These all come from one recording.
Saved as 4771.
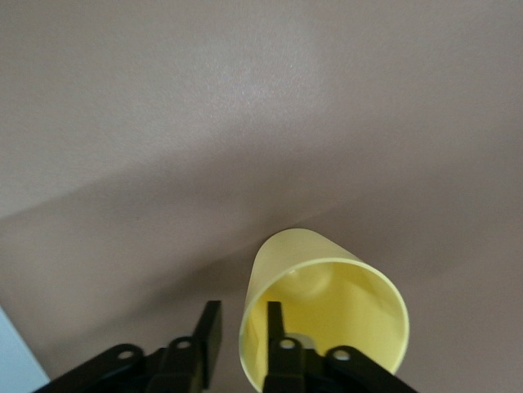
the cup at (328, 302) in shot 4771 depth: 20.2 cm.
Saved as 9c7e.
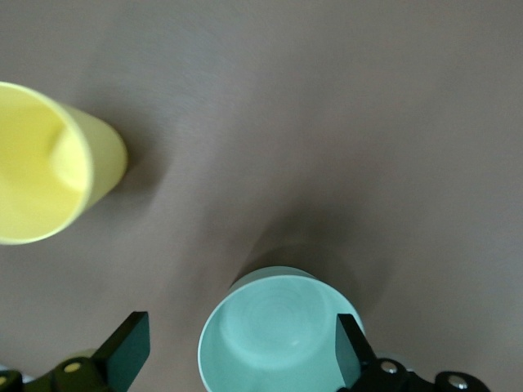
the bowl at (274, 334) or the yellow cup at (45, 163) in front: The yellow cup.
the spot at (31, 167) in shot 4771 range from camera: 18.2 cm.
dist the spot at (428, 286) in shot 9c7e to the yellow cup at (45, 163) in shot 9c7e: 29.0 cm.
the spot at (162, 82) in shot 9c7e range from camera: 21.0 cm.
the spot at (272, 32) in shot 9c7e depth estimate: 20.6 cm.
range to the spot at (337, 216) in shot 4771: 20.6 cm.
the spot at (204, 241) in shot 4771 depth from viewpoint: 20.1 cm.
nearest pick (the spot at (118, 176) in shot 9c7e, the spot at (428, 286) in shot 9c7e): The spot at (118, 176) in shot 9c7e.
